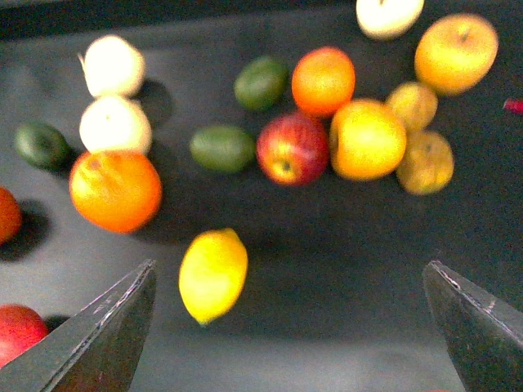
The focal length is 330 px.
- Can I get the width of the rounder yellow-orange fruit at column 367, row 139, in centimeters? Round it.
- Best guess: 8 centimeters.
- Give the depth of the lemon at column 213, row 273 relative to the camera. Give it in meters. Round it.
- Looks like 0.30 meters.
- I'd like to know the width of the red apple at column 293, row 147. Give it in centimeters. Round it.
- Just about 8 centimeters.
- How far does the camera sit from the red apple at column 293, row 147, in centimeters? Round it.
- About 35 centimeters.
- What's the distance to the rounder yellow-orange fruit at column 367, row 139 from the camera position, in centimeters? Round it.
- I'd estimate 34 centimeters.
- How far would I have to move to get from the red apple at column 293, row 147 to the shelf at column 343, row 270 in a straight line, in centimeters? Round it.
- Somewhere around 14 centimeters.
